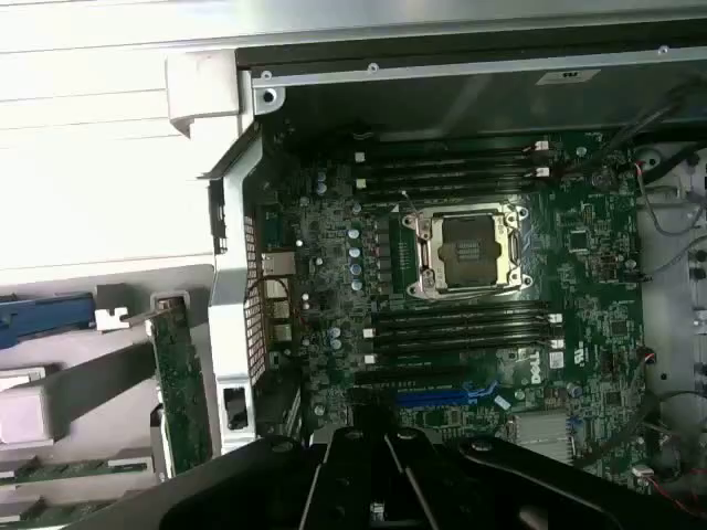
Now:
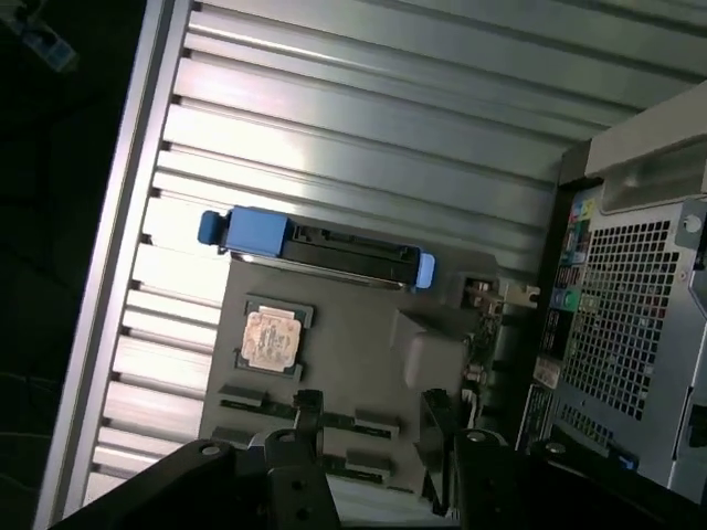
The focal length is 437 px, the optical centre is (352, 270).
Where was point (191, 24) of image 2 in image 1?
out of view
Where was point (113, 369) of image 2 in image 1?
out of view
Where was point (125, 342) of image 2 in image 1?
out of view
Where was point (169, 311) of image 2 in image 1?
out of view
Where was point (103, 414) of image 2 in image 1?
out of view
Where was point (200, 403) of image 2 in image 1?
out of view
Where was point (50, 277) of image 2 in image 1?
out of view
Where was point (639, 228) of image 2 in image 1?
hidden
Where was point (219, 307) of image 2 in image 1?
out of view
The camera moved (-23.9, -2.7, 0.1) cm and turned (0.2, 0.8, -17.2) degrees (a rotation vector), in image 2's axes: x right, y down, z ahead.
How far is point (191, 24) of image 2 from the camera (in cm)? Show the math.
Same point in image 1: out of view, so can't triangulate
Estimated depth ≈ 36.0 cm
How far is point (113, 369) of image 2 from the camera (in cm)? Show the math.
Same point in image 1: out of view, so can't triangulate
Estimated depth ≈ 36.4 cm
